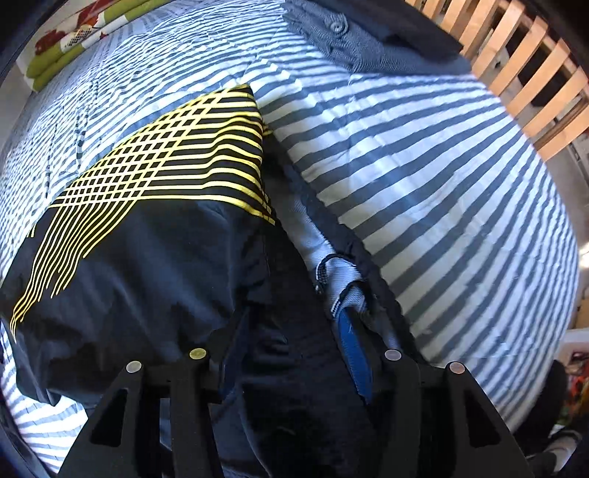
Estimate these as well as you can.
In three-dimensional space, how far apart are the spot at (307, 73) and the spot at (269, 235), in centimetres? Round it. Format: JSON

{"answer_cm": 21}

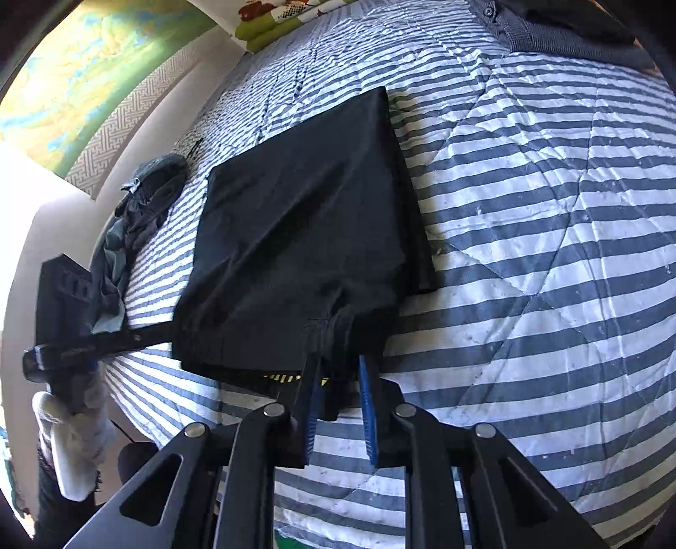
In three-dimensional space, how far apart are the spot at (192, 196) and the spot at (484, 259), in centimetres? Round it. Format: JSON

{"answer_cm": 45}

